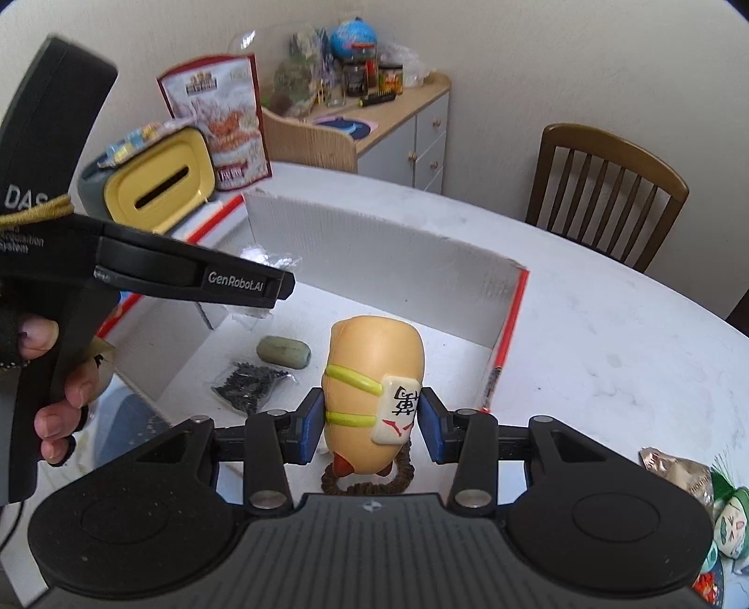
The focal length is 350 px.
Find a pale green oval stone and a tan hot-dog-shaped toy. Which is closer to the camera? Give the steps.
Pale green oval stone: pixel (283, 350), depth ≈ 30.9 cm
Tan hot-dog-shaped toy: pixel (375, 380), depth ≈ 12.9 cm
Depths: 12.9 < 30.9
Closer: tan hot-dog-shaped toy
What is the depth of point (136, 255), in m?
0.090
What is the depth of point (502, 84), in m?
0.802
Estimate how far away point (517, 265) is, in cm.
24.4
